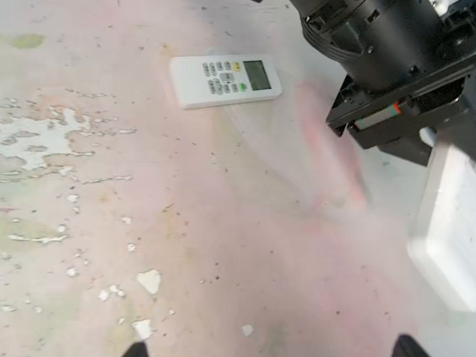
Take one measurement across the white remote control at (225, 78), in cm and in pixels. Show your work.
Physical size ≈ 5.7 cm
Endpoints: (223, 55), (228, 103)
Apparent size = √((228 - 223)² + (103 - 55)²) = 48 px
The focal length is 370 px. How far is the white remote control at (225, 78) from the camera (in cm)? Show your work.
Distance from the camera = focal length · physical size / apparent size = 370 · 5.7 / 48 = 43.9 cm
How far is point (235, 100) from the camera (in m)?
0.43
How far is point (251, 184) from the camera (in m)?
0.41
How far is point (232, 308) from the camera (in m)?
0.35
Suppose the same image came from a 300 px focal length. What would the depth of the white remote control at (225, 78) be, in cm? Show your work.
Distance from the camera = focal length · physical size / apparent size = 300 · 5.7 / 48 = 35.6 cm
